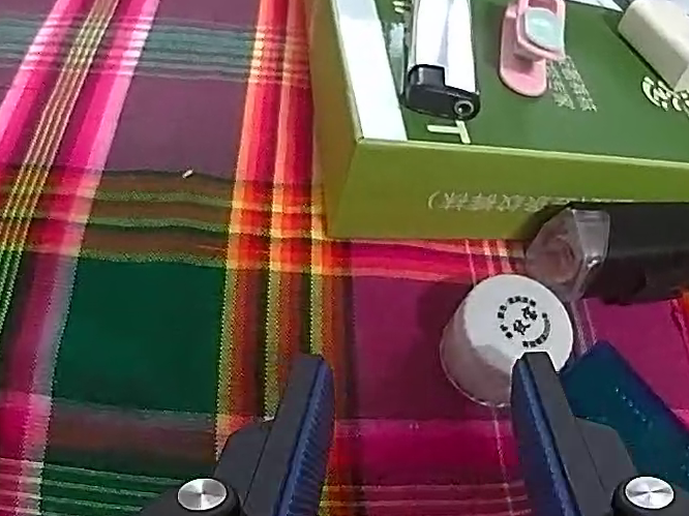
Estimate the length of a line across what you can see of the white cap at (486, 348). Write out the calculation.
Actual size ≈ 3.1 cm
Edge pixels: (448, 377), (557, 296)
Size in pixels = √((557 - 448)² + (377 - 296)²) = 136 px
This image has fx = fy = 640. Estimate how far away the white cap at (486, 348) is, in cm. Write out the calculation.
Depth = focal length × actual size / size in pixels = 640 × 3.1 / 136 = 14.6 cm
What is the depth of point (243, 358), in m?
0.134
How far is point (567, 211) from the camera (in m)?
0.153
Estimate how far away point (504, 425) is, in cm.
14.1
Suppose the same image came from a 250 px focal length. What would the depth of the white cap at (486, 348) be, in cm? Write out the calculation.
Depth = focal length × actual size / size in pixels = 250 × 3.1 / 136 = 5.7 cm
